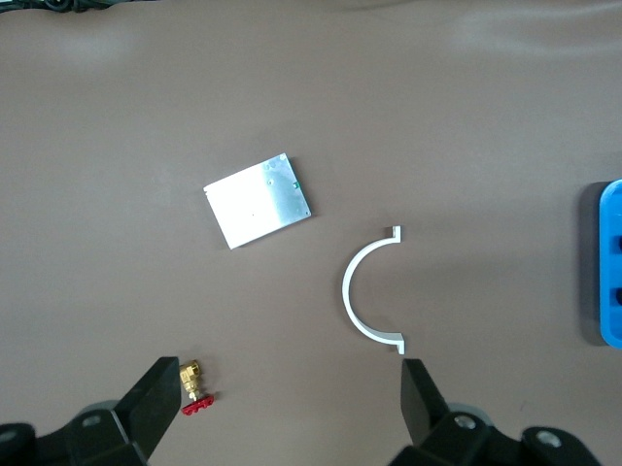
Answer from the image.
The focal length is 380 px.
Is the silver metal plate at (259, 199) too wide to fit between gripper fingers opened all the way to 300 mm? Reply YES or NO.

NO

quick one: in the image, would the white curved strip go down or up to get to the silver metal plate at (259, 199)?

up

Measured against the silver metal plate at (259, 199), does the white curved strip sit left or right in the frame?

right

